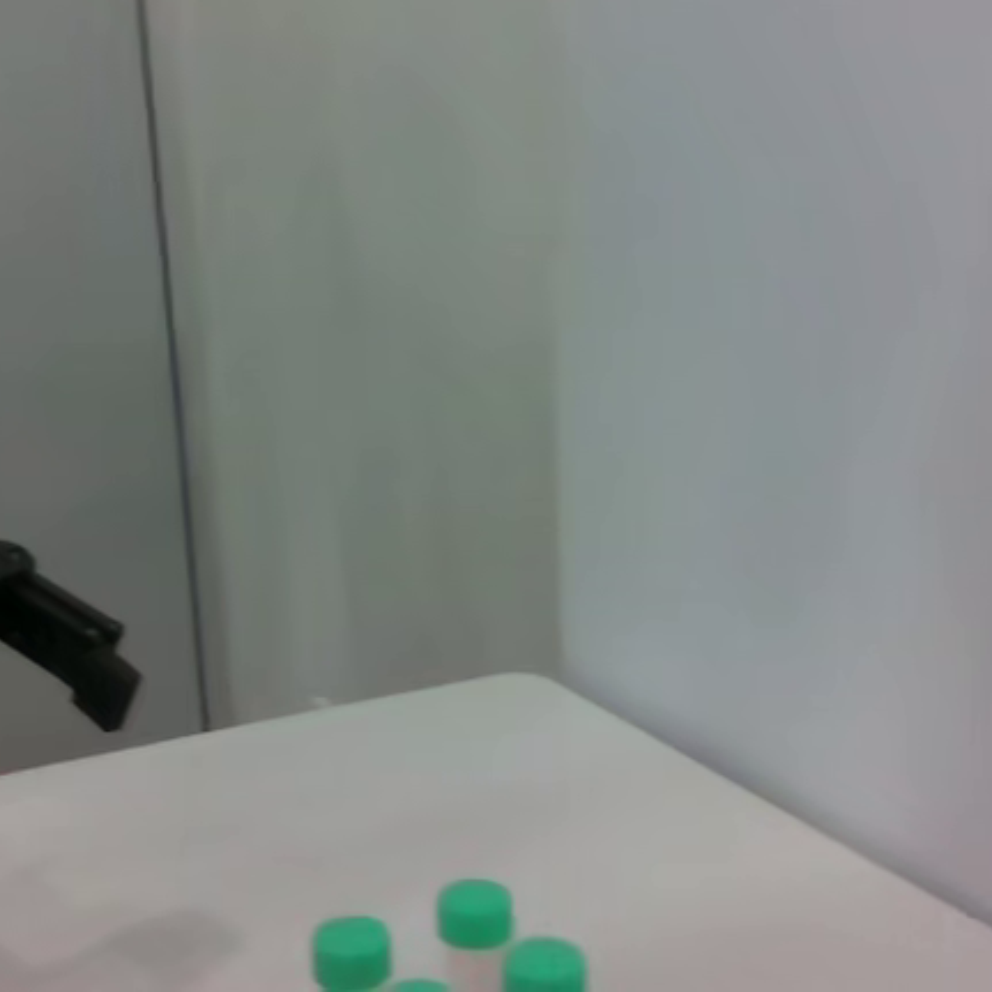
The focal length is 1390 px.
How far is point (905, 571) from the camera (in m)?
0.628
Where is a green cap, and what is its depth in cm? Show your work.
Position in the image: (477, 921)
Edges: (438, 914), (512, 914)
Size in pixels = 512 - 438 = 74 px
Physical size ≈ 2.0 cm
Distance = focal length * physical size / size in pixels = 1390 * 2.0 / 74 = 37.6 cm
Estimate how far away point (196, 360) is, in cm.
167.1
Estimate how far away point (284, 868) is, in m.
0.681
